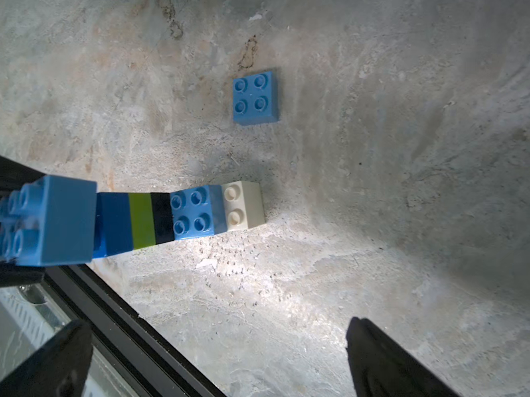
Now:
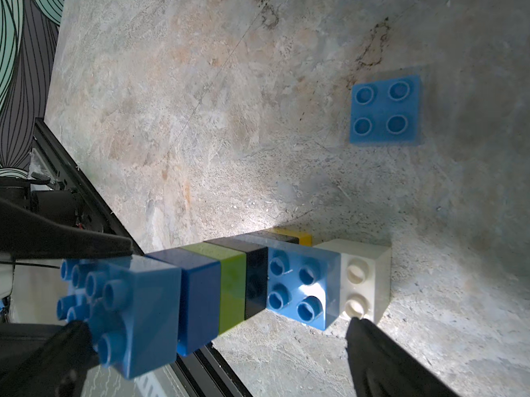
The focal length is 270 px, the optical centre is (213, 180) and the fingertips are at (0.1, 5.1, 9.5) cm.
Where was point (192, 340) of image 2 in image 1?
[108, 252]
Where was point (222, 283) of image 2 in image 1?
[132, 210]
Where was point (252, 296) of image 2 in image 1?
[162, 233]
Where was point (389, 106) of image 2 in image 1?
[254, 92]
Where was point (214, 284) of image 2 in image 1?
[125, 209]
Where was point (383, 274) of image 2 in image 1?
[255, 201]
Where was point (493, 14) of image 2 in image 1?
[311, 36]
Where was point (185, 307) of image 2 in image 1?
[103, 222]
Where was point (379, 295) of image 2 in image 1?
[252, 214]
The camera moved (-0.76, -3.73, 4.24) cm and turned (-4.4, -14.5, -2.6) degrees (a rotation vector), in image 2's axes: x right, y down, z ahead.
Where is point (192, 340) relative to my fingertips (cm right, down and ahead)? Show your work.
Match in image 1: (108, 252)
Lens distortion: small
With the camera's turn undone = (108, 252) rotated by (4.4, 14.5, 2.6) degrees = (180, 223)
Parallax in y = 223 - 340 = -117 px
Pixels from centre = 223 - 180 = 43 px
Depth = (focal length * move down - pixels from centre * move ahead) / parallax = (270 * (-3.73) - 43 * 4.24) / (-117) = (-1007.1 - 182.32) / (-117) = -1189.42 / (-117) = 10.2 cm
Right of the camera: about -0.8 cm
Down from the camera: about 5.7 cm
Offset = (right, down, depth) - fingertips = (-0.8, 5.7, 10.2) - (0.1, 5.1, 9.5) = (-0.9, 0.6, 0.7) cm
Between the fingers? yes
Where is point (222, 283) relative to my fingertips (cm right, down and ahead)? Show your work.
Match in image 1: (132, 210)
Lens distortion: small
With the camera's turn undone = (132, 210) rotated by (4.4, 14.5, 2.6) degrees = (202, 186)
Parallax in y = 186 - 283 = -97 px
Pixels from centre = 186 - 180 = 6 px
Depth = (focal length * move down - pixels from centre * move ahead) / parallax = (270 * (-3.73) - 6 * 4.24) / (-97) = (-1007.1 - 25.44) / (-97) = -1032.54 / (-97) = 10.6 cm
Right of the camera: about 0.4 cm
Down from the camera: about 3.8 cm
Offset = (right, down, depth) - fingertips = (0.4, 3.8, 10.6) - (0.1, 5.1, 9.5) = (0.3, -1.3, 1.1) cm
Between the fingers? no
